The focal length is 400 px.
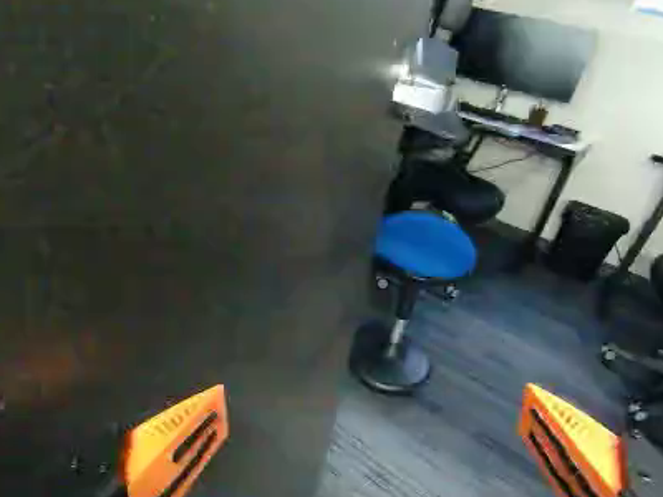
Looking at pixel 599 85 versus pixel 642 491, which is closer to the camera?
pixel 642 491

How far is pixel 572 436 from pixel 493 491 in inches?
46.55

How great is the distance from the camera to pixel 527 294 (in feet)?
6.904

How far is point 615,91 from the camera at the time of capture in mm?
2212

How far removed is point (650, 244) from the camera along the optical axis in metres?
2.257

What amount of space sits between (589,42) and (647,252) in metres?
1.249

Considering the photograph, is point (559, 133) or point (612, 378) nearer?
point (612, 378)

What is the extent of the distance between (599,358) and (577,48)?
65.27 inches

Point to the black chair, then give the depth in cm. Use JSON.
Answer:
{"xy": [458, 194], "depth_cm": 176.2}

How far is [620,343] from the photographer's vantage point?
1.802 meters

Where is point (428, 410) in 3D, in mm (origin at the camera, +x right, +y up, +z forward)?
(334, -557, 1281)

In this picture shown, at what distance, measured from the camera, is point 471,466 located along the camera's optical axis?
3.625ft

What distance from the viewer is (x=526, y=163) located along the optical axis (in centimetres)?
261.8

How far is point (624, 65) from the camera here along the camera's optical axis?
2.168m

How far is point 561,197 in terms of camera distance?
8.290 ft

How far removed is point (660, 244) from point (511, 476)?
77.14 inches

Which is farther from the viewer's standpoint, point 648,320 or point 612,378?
point 648,320

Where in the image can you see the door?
[68,226]

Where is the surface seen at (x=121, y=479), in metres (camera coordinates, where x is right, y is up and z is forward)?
(-0.063, -0.069, 0.115)
